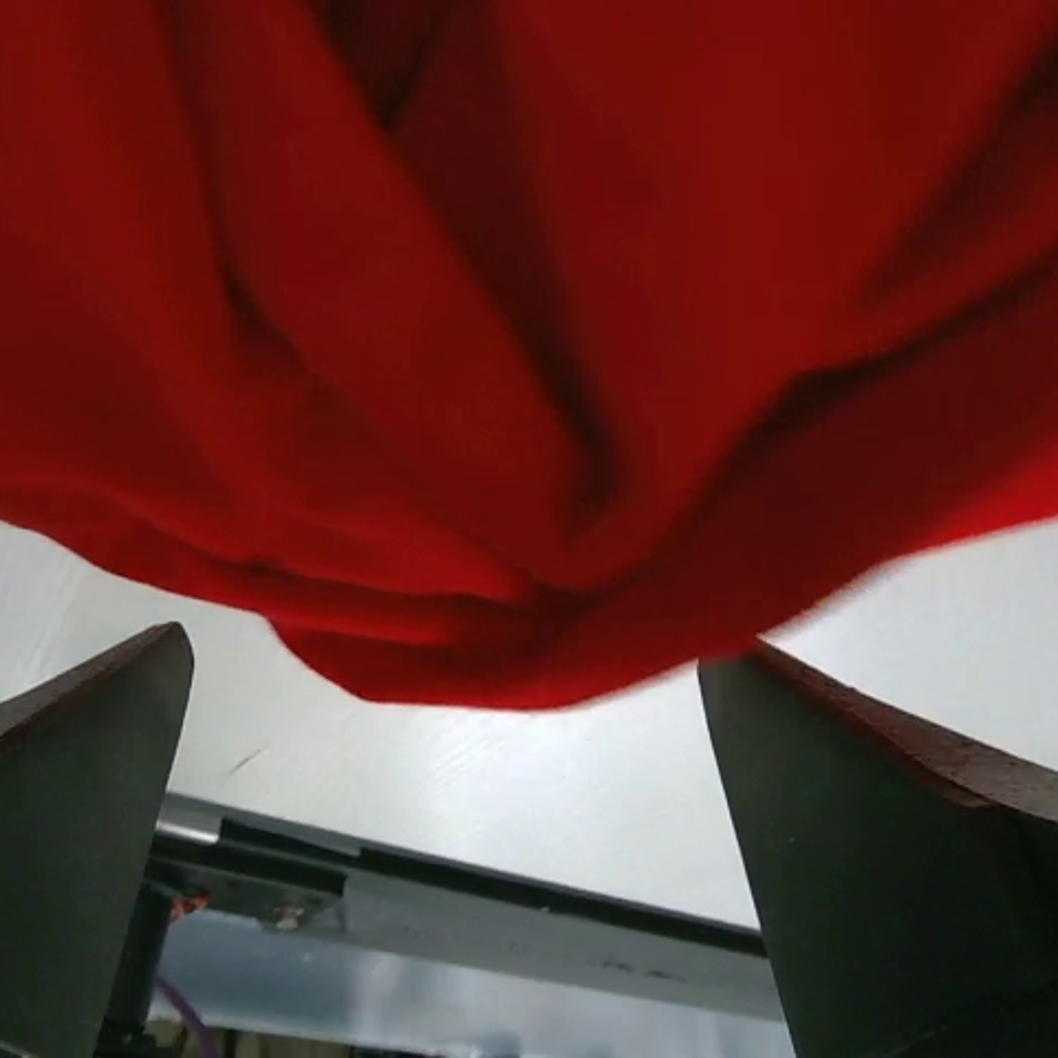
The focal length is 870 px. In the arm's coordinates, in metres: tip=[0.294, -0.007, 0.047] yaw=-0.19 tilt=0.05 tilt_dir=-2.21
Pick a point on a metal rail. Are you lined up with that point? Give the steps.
Metal rail: pixel (466, 893)
Where the gripper would land: (446, 487)
Gap right in the picture ~ 0.007 m
Gap up in the picture ~ -0.290 m
Picture right, in the arm's axes = (cos(yaw), sin(yaw)) = (cos(-0.19), sin(-0.19)) = (0.982, -0.189)
Picture up, in the arm's axes = (-sin(yaw), cos(yaw)) = (0.189, 0.982)
Move = gap right * picture right + gap up * picture up = 0.007 * (0.982, -0.189) + (-0.290) * (0.189, 0.982) = (-0.048, -0.286) m
New position = tip + move = (0.294, -0.007) + (-0.048, -0.286) = (0.246, -0.293) m
Length of the move = sqrt((-0.048)**2 + (-0.286)**2) = 0.290 m
Lined up (within 0.02 m)? 0.290 >= 0.02, so no
